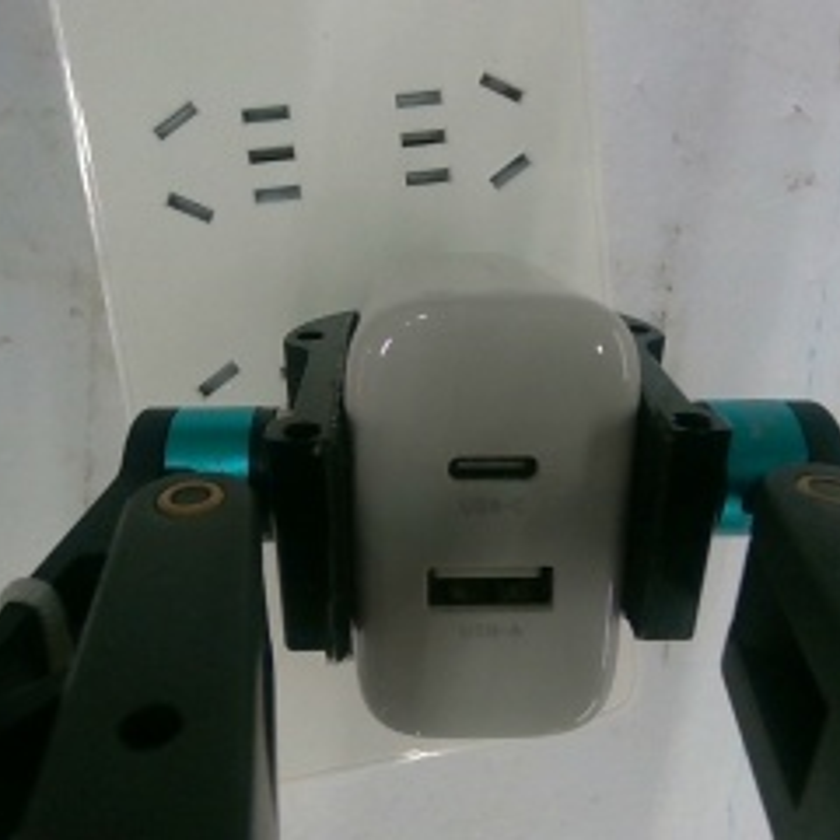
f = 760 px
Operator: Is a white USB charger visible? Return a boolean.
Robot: true
